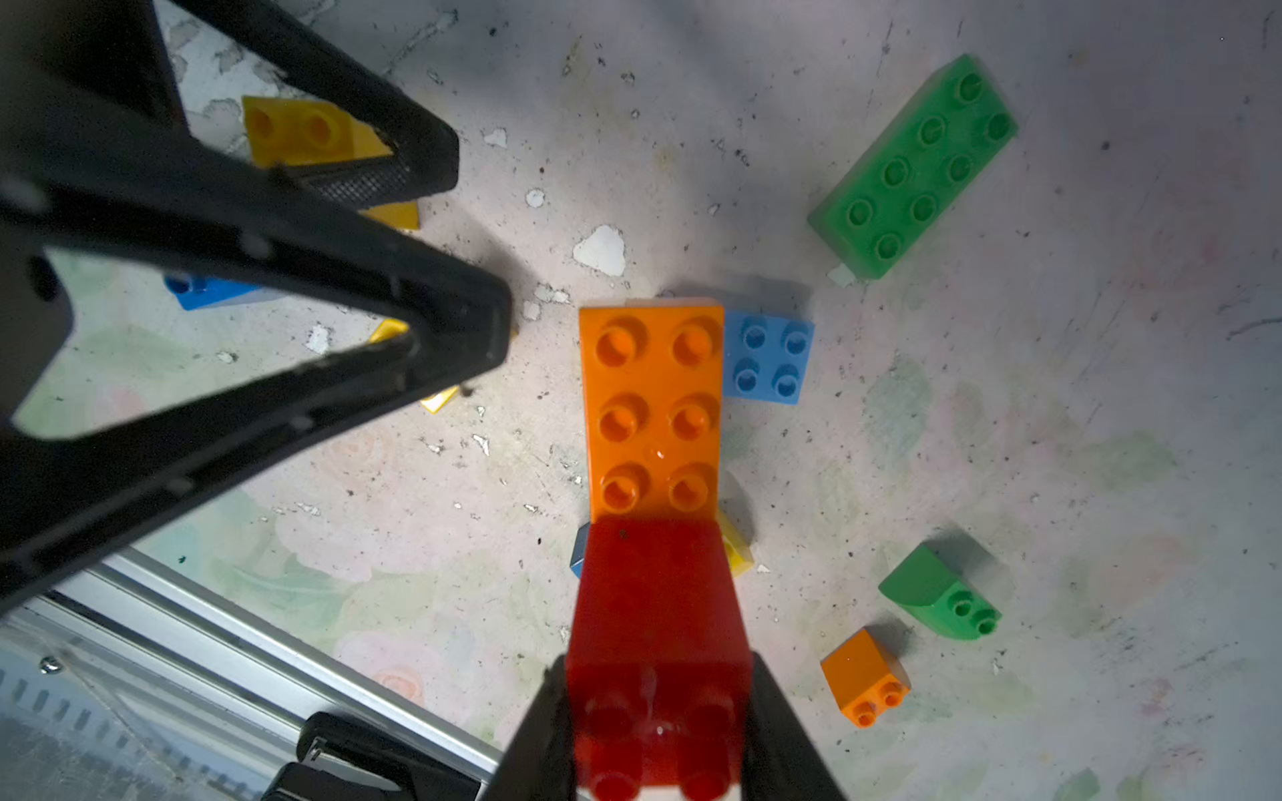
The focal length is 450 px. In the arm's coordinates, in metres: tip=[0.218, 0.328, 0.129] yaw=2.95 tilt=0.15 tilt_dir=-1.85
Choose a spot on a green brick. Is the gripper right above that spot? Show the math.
Green brick: at (955, 123)
Spot straight below the gripper: (650, 672)
Error right in the picture ≈ 0.102 m
Error up in the picture ≈ 0.119 m
Picture right, in the arm's axes = (cos(yaw), sin(yaw)) = (cos(2.95), sin(2.95)) = (-0.982, 0.190)
Picture up, in the arm's axes = (-sin(yaw), cos(yaw)) = (-0.190, -0.982)
Move = error right × picture right + error up × picture up = 0.102 × (-0.982, 0.190) + 0.119 × (-0.190, -0.982) = (-0.123, -0.097) m
Goal = tip + move = (0.218, 0.328) + (-0.123, -0.097) = (0.095, 0.231) m
Distance to move = √((-0.123)² + (-0.097)²) = 0.157 m
Lined up (within 0.02 m)? 0.157 ≥ 0.02, so no
